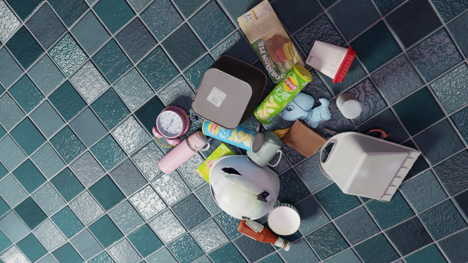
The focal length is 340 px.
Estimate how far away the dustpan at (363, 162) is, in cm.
112.4
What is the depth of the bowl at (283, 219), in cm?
121.5
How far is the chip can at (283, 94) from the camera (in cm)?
106.8
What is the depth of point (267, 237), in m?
1.22
